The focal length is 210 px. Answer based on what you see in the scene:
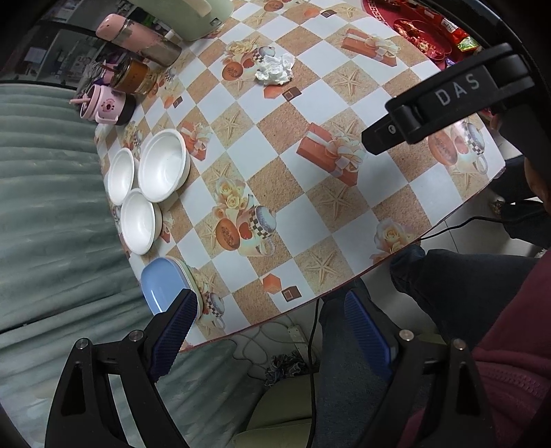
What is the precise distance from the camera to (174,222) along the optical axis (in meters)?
0.38

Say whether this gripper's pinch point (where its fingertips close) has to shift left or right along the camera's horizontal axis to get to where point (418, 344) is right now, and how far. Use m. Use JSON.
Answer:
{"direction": "right", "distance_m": 0.058}

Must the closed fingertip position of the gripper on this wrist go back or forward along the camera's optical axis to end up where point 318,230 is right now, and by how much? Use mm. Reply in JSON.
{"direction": "forward", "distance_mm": 151}

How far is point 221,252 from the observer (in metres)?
0.34

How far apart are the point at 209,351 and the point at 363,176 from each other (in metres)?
1.02

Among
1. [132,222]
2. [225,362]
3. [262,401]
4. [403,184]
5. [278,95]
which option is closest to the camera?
[403,184]

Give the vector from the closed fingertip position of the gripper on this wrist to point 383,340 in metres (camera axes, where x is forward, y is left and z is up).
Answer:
(-0.064, -0.044, -0.006)

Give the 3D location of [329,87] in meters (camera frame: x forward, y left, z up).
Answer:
(0.247, -0.086, 0.216)

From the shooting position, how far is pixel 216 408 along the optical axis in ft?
2.27

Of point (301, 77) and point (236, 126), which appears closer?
point (301, 77)

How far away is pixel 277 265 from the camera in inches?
12.18

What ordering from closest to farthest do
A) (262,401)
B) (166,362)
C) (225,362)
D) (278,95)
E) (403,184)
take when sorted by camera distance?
(166,362), (403,184), (278,95), (262,401), (225,362)

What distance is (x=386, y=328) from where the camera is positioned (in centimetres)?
7.2

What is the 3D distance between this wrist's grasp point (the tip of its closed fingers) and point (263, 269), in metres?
0.19

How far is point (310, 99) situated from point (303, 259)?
23.4cm

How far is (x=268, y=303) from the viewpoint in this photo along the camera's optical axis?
0.32m

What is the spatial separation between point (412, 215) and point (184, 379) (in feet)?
3.23

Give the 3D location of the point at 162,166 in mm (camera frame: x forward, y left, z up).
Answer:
(371, 217, 137)

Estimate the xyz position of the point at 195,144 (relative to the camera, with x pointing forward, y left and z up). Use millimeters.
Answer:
(343, 137, 164)

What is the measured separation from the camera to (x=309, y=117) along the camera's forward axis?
10.47 inches

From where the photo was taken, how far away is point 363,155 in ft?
0.81

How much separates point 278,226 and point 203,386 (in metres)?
0.88

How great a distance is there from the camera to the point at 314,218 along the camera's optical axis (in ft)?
0.93

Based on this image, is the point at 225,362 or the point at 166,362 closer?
the point at 166,362

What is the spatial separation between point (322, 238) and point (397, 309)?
2.383 feet

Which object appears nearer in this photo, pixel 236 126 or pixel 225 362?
pixel 236 126

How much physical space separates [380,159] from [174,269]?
383mm
